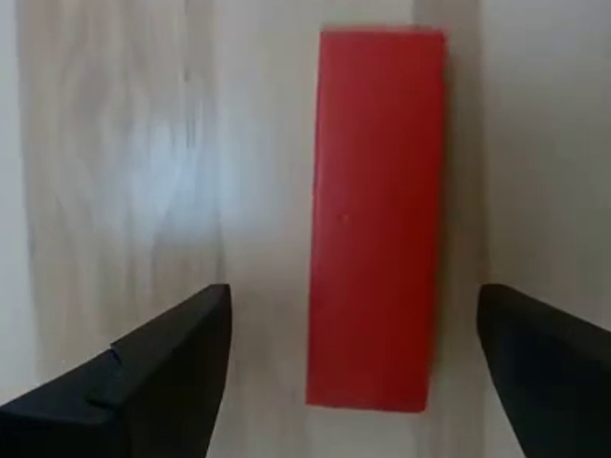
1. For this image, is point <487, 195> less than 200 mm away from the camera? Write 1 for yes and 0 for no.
1
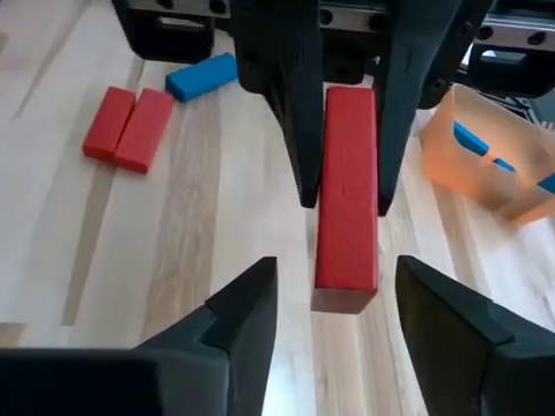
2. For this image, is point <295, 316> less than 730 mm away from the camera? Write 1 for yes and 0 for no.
1
